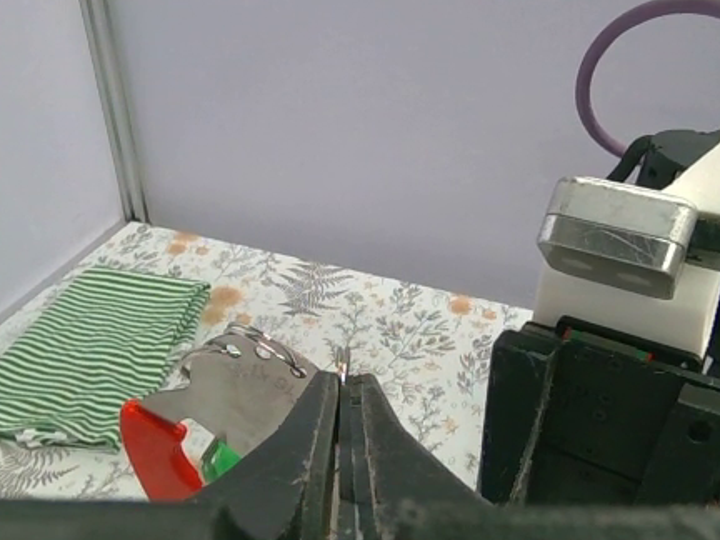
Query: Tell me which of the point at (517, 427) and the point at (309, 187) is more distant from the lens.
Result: The point at (309, 187).
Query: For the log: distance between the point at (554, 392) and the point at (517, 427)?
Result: 1.8 cm.
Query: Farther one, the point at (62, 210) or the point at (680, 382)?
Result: The point at (62, 210).
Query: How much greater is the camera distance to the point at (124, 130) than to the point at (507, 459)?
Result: 72.1 cm.
